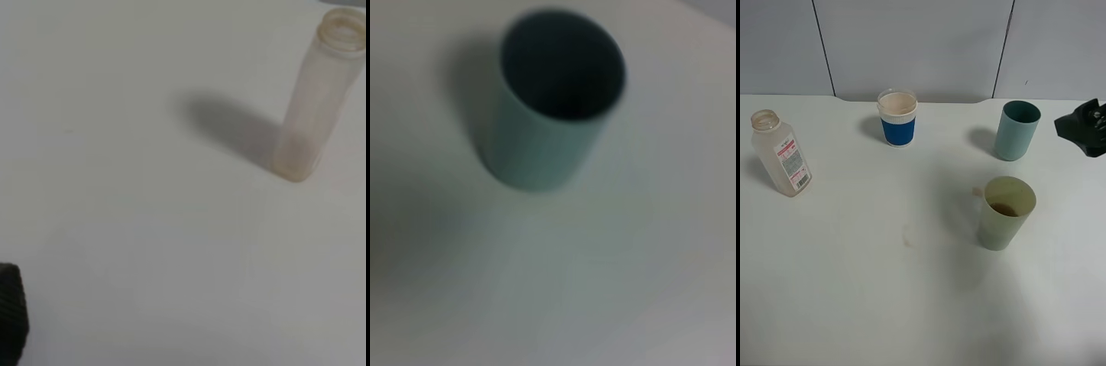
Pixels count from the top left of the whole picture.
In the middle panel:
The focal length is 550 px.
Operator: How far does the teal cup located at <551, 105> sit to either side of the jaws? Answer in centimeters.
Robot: right 1.2
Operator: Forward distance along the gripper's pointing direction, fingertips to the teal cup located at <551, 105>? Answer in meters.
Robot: 0.238
